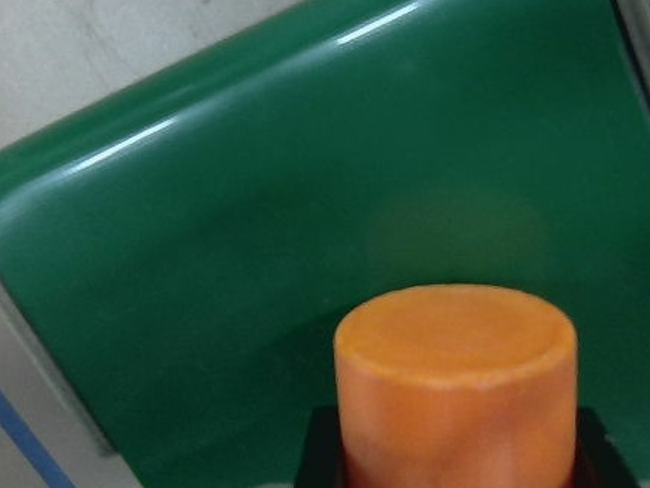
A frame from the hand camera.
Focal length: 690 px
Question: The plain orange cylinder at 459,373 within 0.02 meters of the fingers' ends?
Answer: no

